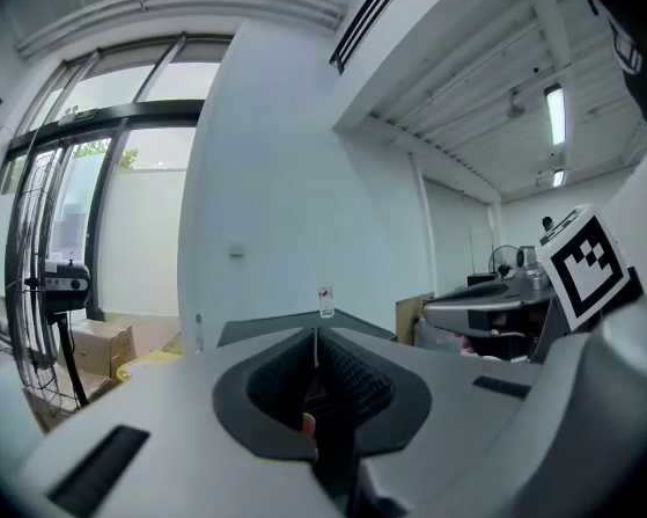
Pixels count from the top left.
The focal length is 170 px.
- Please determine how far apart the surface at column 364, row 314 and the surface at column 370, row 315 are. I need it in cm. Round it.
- 8 centimetres
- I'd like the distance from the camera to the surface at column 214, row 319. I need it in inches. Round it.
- 40 inches
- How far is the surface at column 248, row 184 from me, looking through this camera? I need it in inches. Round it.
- 45 inches
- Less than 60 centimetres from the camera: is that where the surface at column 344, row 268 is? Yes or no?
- no
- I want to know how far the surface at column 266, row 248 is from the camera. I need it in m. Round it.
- 1.19 metres
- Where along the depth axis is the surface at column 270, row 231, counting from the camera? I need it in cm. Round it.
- 121 centimetres
